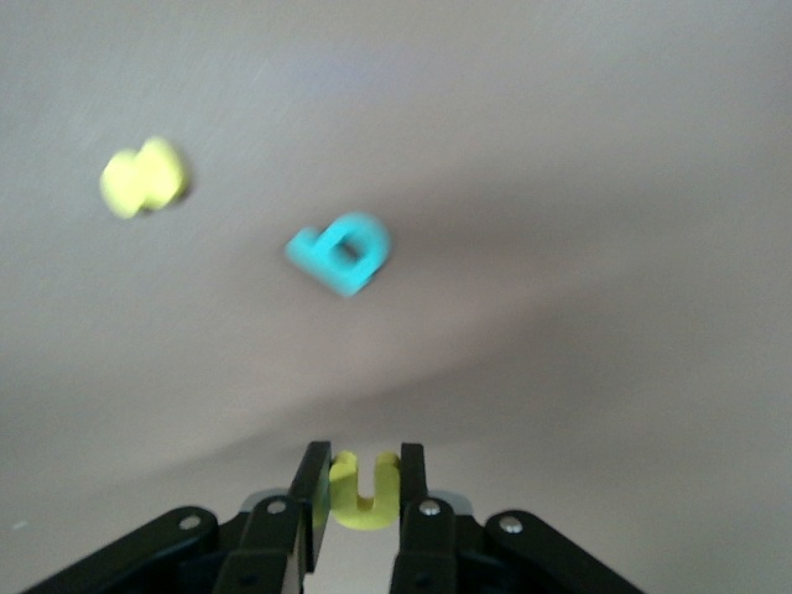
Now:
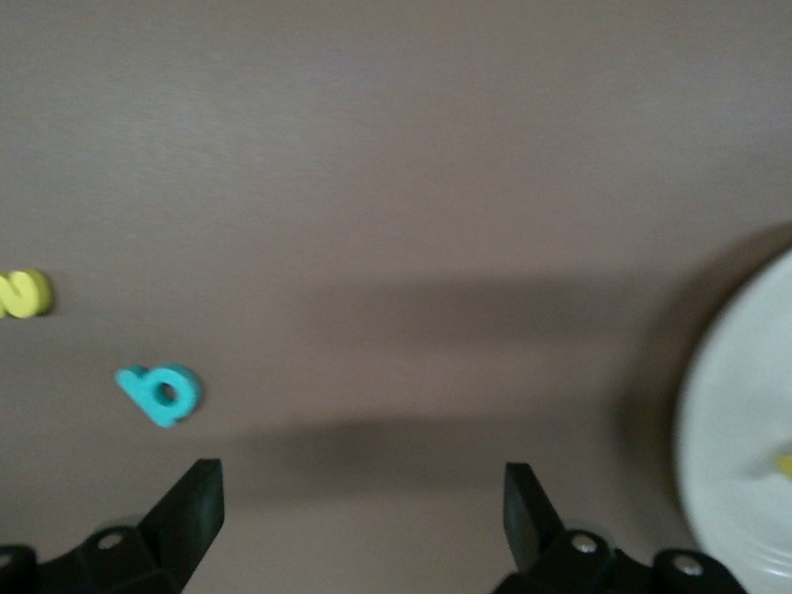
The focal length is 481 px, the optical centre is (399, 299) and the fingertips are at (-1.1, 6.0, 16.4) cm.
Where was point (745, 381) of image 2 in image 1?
out of view
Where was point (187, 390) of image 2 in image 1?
[376, 234]
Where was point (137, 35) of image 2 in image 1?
out of view
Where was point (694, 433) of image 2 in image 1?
out of view
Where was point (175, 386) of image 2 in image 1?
[361, 233]
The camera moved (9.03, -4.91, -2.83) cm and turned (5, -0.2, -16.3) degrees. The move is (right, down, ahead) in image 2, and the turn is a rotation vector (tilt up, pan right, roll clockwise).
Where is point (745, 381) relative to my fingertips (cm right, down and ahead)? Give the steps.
Same point in image 1: out of view, so can't triangulate
Depth ~ 21.9 cm
Right of the camera ~ 16.0 cm
Down from the camera ~ 3.8 cm
Offset = (right, down, depth) - fingertips = (16.0, 3.8, 21.9) - (-1.1, 6.0, 16.4) = (17.1, -2.2, 5.5) cm
Between the fingers? no
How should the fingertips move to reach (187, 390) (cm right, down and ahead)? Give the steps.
Same point in image 1: (376, 234)
Lens distortion: small
Corrected for the turn = (376, 234) rotated by (-5, 0.2, 16.3) degrees = (391, 272)
Parallax in x = 391 - 187 = 204 px
Pixels from centre = 391 - 399 = -8 px
Depth = (focal length * move right - pixels from centre * move ahead) / parallax = (481 * 9.03 - (-8) * (-2.83)) / 204 = (4343.43 - 22.64) / 204 = 4320.79 / 204 = 21.2 cm
Right of the camera = (x - centre x) * depth / focal length = (187 - 399) * 21.2 / 481 = -9.3 cm
Down from the camera = (y - centre y) * depth / focal length = (390 - 299) * 21.2 / 481 = 4.0 cm
Offset = (right, down, depth) - fingertips = (-9.3, 4.0, 21.2) - (-1.1, 6.0, 16.4) = (-8.2, -2.0, 4.8) cm
Between the fingers? no
